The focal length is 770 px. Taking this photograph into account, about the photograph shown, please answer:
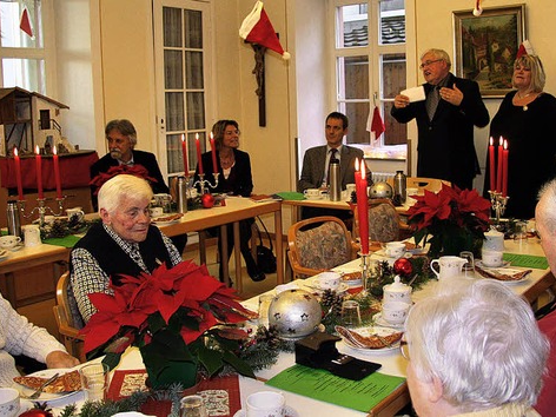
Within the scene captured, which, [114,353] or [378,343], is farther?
[378,343]

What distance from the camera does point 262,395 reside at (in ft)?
6.42

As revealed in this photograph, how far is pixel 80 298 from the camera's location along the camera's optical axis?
3.05 metres

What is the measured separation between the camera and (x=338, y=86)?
8126 millimetres

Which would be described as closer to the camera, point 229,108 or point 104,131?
point 104,131

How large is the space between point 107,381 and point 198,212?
3.32 m

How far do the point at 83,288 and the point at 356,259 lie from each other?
162 centimetres

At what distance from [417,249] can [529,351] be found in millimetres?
2479

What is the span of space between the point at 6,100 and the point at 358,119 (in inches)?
137

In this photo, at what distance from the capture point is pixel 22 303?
19.1 ft

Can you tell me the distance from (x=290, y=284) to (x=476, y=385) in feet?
6.43

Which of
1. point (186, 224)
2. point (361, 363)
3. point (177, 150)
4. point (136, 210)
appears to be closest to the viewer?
point (361, 363)

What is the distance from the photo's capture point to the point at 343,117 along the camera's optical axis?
20.8 ft

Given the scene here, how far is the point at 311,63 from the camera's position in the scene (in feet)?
26.0

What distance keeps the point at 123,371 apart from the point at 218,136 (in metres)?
4.16

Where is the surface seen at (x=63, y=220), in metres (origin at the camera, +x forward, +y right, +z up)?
(4.68, -1.30, -0.07)

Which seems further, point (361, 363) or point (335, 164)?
point (335, 164)

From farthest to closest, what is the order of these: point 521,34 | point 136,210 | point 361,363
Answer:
point 521,34
point 136,210
point 361,363

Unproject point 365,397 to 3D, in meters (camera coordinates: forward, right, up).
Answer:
(2.13, 0.24, -0.52)

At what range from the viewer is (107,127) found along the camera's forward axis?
19.2ft

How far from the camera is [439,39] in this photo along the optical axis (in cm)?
691

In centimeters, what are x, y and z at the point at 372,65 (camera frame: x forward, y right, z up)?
(772, 94, 142)

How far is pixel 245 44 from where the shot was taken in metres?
8.16
